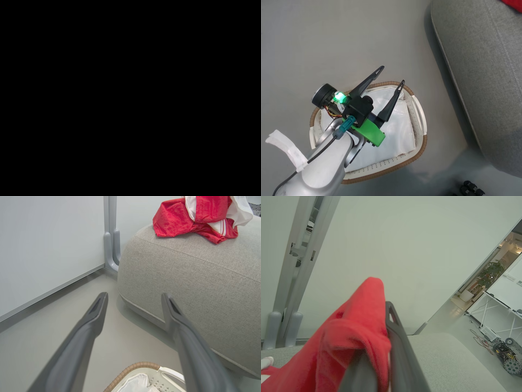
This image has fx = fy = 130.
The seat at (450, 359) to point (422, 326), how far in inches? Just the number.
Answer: 22.1
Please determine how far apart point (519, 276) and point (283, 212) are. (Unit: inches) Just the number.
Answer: 146.6
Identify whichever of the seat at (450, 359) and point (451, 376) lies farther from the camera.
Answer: seat at (450, 359)
